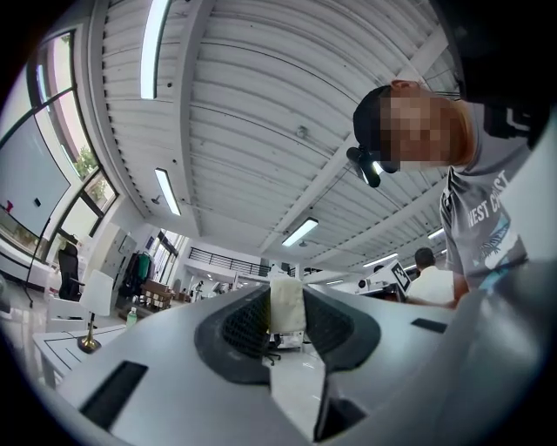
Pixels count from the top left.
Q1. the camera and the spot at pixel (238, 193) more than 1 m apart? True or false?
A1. True.

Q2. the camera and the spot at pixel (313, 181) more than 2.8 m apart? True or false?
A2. False.

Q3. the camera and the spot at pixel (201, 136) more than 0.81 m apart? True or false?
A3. True.

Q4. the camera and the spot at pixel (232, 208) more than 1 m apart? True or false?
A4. True.

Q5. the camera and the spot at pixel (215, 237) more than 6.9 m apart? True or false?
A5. False.

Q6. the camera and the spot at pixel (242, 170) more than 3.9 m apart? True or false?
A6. False.

